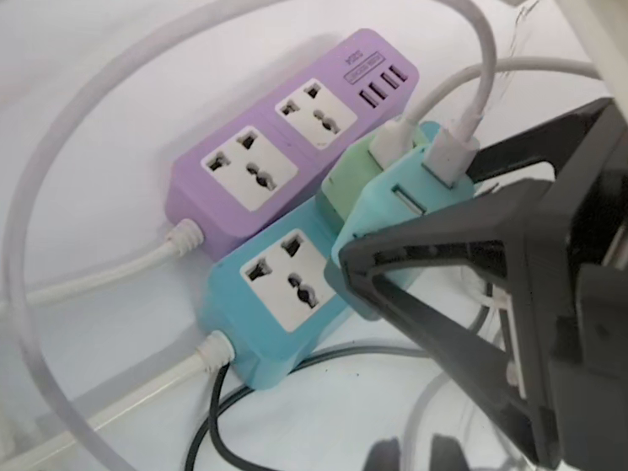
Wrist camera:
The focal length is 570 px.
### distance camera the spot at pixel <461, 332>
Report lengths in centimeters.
16.0

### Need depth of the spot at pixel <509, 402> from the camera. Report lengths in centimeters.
13.8

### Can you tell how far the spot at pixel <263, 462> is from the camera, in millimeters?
253

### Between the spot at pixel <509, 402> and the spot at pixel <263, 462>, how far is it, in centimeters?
14.0

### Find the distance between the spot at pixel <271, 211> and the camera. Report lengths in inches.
10.5

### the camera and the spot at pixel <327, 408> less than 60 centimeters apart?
Yes

